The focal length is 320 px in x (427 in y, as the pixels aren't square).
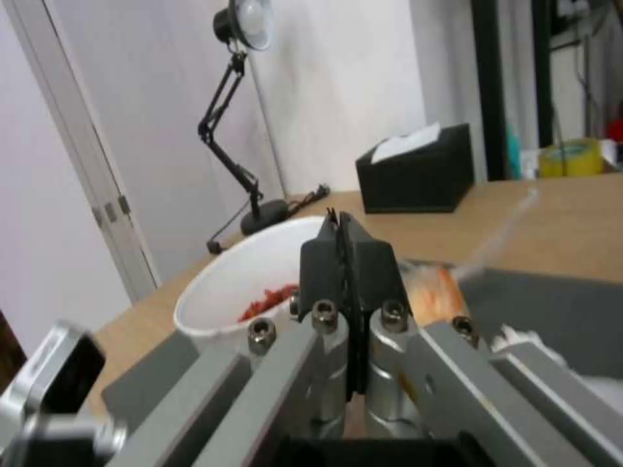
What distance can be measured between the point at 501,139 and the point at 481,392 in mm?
803

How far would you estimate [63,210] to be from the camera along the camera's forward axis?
84.7 cm

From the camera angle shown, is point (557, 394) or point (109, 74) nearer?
point (557, 394)

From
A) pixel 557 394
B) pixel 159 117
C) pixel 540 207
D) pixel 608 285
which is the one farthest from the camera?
pixel 159 117

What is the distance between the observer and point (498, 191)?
1.933 ft

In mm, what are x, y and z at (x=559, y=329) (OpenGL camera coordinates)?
(246, -72, -314)

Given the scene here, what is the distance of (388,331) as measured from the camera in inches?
3.67

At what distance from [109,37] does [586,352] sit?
1.26 m

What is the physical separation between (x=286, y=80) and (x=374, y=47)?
0.32 meters

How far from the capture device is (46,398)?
0.662 feet

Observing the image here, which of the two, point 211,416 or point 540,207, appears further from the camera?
point 540,207

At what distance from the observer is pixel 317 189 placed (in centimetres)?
100.9

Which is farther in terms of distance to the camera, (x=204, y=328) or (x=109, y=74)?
(x=109, y=74)

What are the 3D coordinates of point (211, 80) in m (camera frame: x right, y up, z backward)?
(-0.357, 0.402, -1.109)

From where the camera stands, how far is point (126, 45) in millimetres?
1025

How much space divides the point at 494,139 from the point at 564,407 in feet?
2.62

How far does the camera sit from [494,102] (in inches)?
28.10

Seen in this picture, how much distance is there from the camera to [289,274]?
0.52m

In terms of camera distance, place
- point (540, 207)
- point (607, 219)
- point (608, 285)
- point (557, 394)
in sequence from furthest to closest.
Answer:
point (540, 207) > point (607, 219) > point (608, 285) > point (557, 394)

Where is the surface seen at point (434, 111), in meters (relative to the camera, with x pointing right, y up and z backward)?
(0.284, 0.214, -0.741)

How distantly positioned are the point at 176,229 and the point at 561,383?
46.82 inches

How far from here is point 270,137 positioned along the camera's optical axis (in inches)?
42.63

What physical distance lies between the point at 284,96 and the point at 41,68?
664 millimetres
